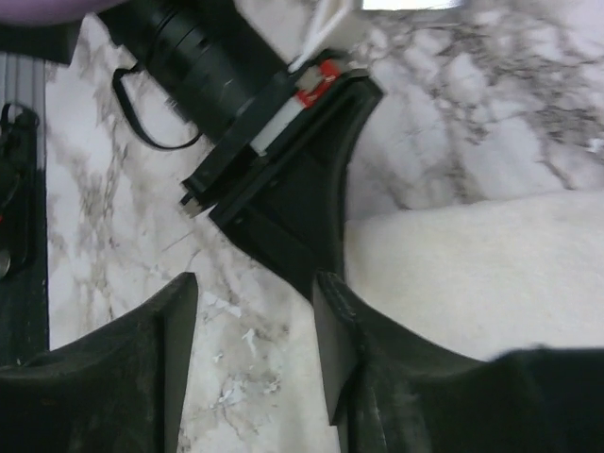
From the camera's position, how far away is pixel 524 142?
0.241 meters

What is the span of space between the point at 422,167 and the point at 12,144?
0.432 m

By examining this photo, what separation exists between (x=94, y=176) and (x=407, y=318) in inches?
12.10

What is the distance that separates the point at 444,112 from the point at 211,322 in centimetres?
20.4

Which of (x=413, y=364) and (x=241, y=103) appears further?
(x=241, y=103)

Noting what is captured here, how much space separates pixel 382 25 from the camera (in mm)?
309

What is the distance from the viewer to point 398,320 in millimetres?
219

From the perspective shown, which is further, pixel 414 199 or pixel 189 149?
pixel 189 149

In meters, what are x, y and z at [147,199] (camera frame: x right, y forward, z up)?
(-0.129, 0.335, 0.022)

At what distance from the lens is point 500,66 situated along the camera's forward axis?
0.862 ft

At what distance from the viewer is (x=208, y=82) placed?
0.184m

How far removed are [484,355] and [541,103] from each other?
0.150 metres

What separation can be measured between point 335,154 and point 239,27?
0.074m

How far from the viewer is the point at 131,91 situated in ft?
1.296

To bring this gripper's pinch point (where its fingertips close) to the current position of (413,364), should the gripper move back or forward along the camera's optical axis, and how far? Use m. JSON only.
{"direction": "back", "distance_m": 0.081}

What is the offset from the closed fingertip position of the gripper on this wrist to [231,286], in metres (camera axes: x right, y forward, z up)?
(-0.032, 0.128, -0.021)

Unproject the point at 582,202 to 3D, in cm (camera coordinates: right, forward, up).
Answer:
(13.5, 20.5, 1.2)

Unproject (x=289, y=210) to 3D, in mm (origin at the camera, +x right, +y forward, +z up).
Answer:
(-7, 206, 8)

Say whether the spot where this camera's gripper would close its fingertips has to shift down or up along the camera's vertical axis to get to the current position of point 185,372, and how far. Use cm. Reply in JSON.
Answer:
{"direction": "down", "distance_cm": 2.4}

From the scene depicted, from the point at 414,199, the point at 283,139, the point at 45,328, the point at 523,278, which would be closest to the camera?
the point at 283,139

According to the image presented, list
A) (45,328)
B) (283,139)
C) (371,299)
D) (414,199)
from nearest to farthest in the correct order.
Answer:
(283,139), (371,299), (414,199), (45,328)

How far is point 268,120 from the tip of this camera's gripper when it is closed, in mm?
69

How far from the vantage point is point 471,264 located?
0.702 ft

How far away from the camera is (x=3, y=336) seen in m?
0.340

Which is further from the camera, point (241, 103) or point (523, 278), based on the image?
point (523, 278)

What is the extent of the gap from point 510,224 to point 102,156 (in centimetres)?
34.4

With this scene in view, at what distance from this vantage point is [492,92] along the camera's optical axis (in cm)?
25.9
